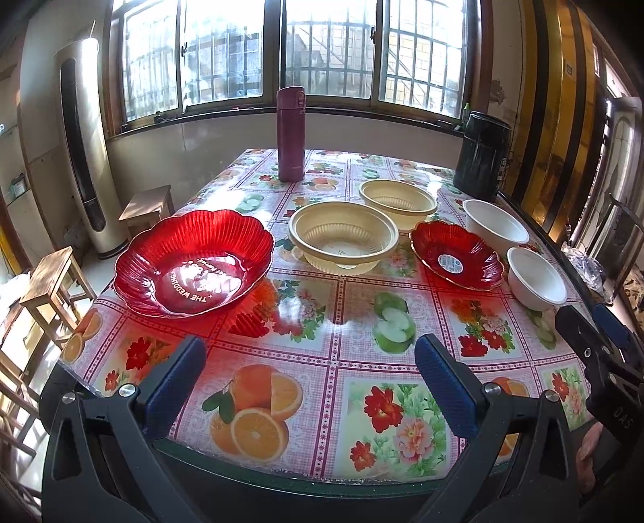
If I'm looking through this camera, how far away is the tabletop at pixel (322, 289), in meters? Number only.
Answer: 0.274
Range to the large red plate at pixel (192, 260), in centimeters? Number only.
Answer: 30.6
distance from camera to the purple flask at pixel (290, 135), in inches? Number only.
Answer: 18.2
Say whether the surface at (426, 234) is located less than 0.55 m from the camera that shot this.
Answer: Yes.
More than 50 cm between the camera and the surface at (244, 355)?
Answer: No.
